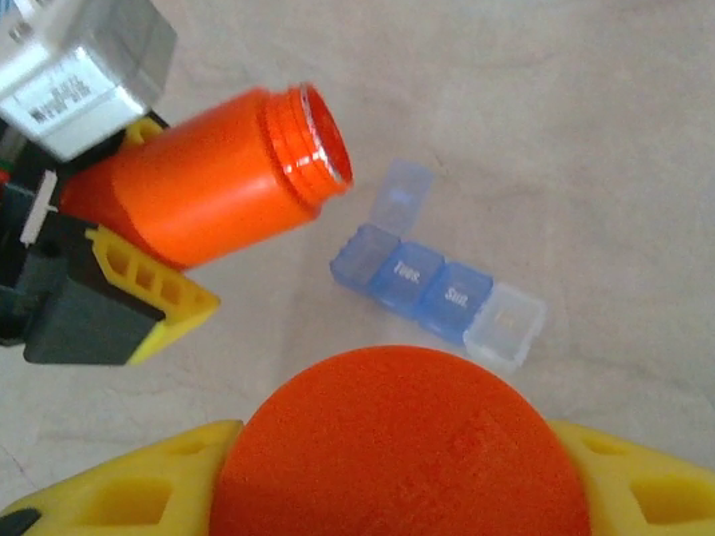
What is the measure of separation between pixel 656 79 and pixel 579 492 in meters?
0.389

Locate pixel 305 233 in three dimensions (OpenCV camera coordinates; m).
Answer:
(-0.034, -0.023, 0.342)

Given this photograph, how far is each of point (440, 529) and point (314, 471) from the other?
0.017 m

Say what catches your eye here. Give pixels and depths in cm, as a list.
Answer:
- round orange cap (396, 440): 7.0 cm
- pill organiser (443, 285): 27.7 cm
- orange bottle (203, 193): 17.6 cm

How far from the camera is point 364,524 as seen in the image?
2.54 inches

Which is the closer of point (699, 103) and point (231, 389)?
point (231, 389)

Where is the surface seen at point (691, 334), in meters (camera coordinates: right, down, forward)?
(0.168, 0.034, 0.265)

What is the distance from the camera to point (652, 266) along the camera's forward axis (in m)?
0.289

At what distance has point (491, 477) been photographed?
0.228ft

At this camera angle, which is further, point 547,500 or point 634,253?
point 634,253

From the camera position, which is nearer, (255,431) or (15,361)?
(255,431)

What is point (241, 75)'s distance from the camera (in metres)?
0.453

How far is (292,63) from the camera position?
1.479 ft

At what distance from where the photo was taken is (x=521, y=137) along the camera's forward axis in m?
0.359

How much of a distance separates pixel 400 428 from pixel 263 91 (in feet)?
0.470

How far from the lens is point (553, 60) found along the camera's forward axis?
397mm

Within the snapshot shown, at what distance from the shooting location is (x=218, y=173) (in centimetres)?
17.3

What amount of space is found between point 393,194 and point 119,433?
216 mm
